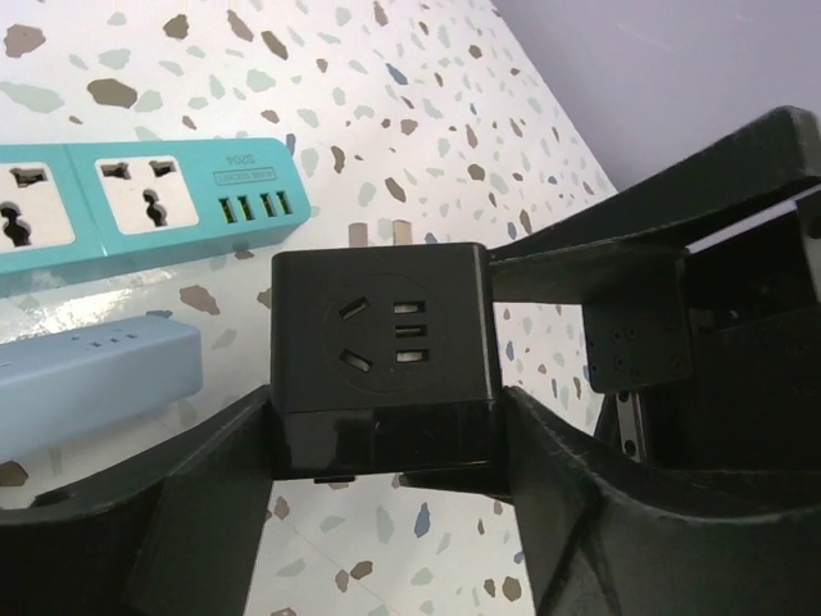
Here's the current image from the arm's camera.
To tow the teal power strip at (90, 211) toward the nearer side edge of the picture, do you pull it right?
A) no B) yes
A) no
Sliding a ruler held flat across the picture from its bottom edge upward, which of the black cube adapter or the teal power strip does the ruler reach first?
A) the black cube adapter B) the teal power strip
A) the black cube adapter
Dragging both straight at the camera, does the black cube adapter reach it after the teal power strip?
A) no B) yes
A) no
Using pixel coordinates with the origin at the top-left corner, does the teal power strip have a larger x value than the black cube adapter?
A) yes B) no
B) no
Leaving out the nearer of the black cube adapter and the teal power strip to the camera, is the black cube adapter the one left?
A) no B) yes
A) no
